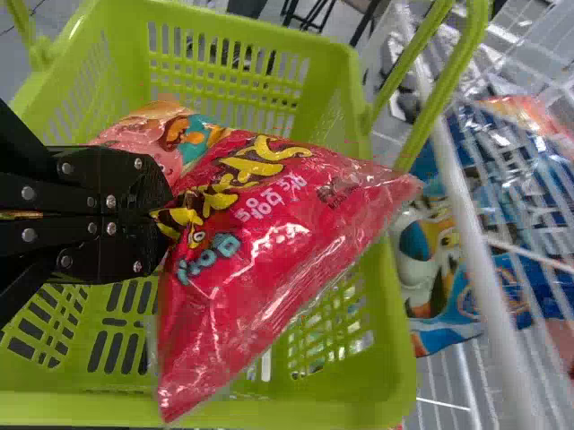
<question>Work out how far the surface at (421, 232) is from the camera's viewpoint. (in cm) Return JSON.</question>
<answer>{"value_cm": 41.5}</answer>
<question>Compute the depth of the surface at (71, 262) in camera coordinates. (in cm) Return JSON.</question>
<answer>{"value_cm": 11.6}</answer>
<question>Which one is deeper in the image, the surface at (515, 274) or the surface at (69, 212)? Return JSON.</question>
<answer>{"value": "surface at (515, 274)"}</answer>
